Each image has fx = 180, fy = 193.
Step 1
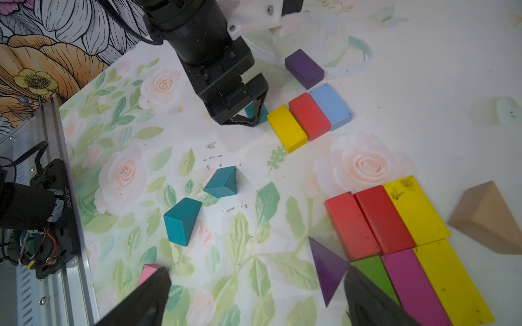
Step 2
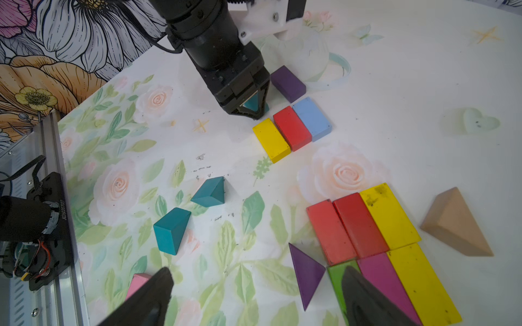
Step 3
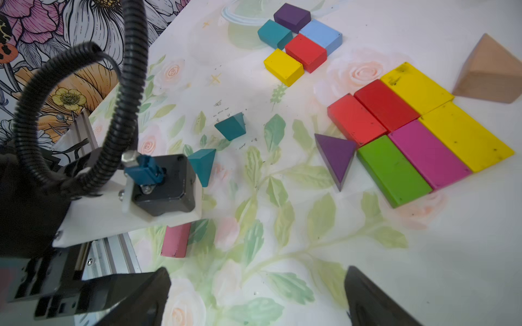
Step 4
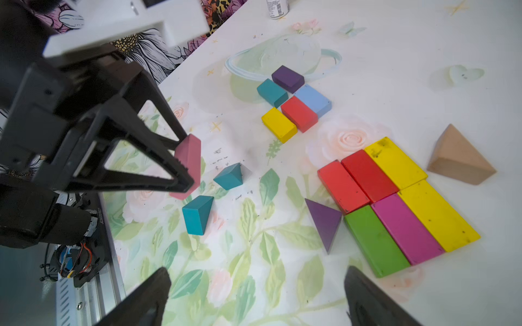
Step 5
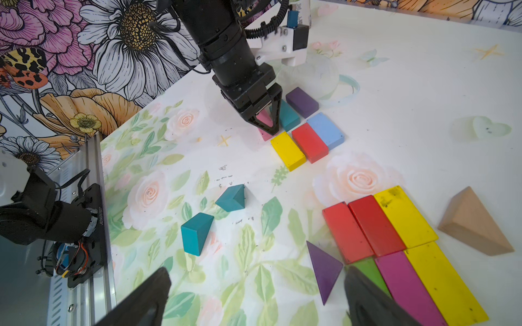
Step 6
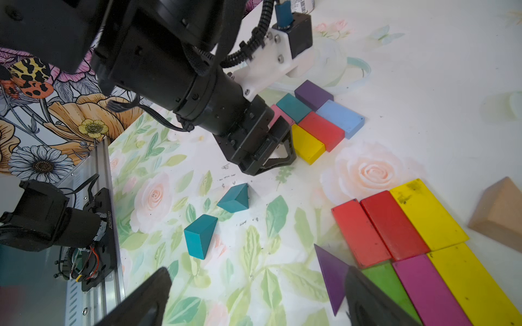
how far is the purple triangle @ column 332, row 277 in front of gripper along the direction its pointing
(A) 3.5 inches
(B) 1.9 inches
(B) 1.9 inches
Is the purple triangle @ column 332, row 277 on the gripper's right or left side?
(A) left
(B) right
(B) right
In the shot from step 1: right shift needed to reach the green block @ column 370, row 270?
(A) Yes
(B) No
(A) Yes
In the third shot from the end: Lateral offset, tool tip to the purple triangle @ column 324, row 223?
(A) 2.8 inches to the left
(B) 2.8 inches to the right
(B) 2.8 inches to the right
